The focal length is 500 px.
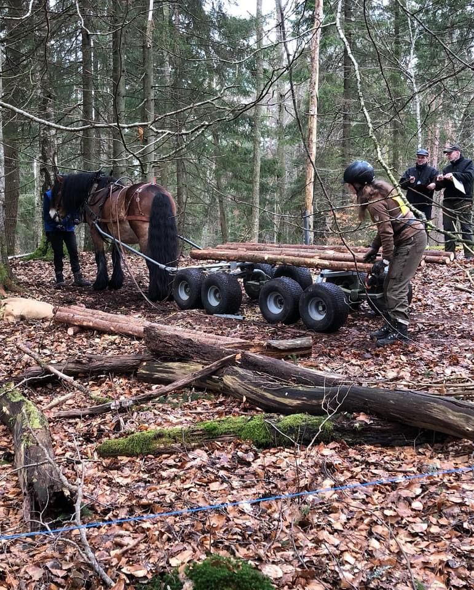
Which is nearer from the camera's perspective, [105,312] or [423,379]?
[423,379]

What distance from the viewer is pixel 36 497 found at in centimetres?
318

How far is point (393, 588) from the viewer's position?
2541mm

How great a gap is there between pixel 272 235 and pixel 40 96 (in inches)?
683

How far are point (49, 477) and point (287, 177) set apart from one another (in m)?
29.5

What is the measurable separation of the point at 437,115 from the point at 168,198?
5.83 metres

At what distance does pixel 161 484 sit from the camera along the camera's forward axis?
359 centimetres

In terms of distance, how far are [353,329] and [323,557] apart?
179 inches

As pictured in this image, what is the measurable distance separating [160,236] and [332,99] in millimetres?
10102

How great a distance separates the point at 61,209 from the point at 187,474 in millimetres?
7648

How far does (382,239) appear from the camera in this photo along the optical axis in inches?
241

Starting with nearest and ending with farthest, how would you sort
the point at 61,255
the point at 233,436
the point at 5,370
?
the point at 233,436, the point at 5,370, the point at 61,255

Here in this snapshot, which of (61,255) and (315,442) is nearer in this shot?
(315,442)

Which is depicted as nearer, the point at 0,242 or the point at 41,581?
the point at 41,581

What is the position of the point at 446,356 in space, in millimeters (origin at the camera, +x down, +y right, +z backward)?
(703, 2409, -5727)

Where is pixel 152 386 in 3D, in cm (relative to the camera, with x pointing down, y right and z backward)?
(100, -92, -541)

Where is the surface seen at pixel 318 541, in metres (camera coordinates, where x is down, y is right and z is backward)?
(1.44, 0.47, -2.90)

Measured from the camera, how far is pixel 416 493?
3.27 metres

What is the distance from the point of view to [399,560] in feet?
8.97

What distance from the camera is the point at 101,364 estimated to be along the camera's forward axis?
225 inches

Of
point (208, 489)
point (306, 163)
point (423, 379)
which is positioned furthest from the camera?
point (306, 163)

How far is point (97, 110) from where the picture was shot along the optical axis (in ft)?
31.7

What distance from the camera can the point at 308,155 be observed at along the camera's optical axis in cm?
222
